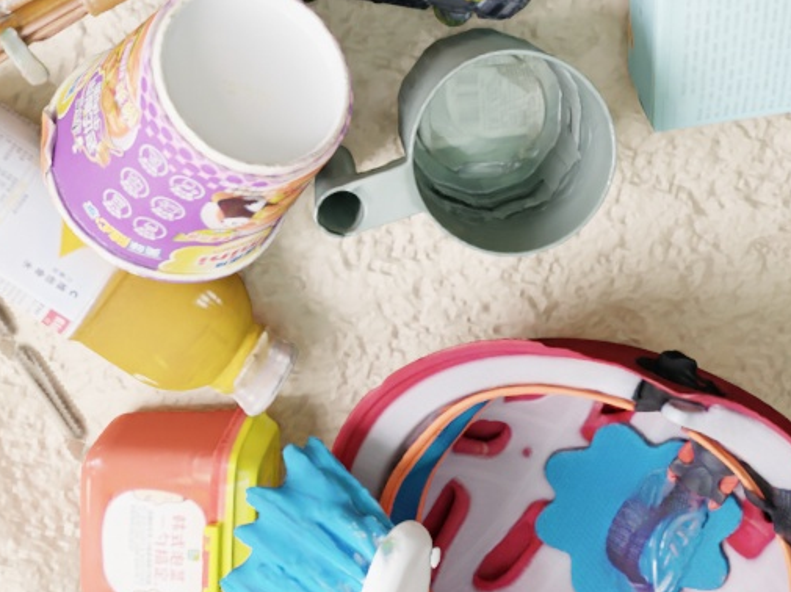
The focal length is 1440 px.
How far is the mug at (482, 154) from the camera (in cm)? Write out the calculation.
Endpoints: (316, 175), (614, 175)
Actual size: about 12.7 cm
Size in the image = 614 - 316 = 298 px
Distance from the camera = focal length * actual size / size in the image = 1440 * 12.7 / 298 = 61.4 cm
